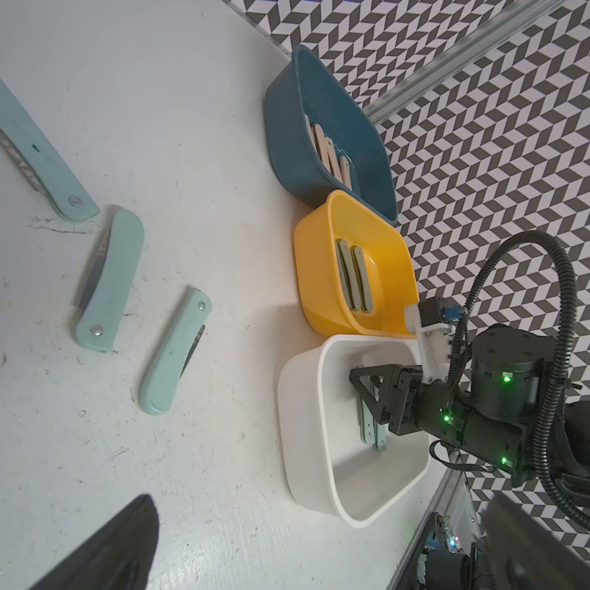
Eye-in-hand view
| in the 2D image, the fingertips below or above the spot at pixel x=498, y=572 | Above. |
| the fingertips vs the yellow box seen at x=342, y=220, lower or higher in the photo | Lower. |
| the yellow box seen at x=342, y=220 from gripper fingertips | 16.4 in. |
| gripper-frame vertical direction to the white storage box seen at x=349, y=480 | Down. |
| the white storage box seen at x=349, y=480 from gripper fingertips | 13.2 in. |
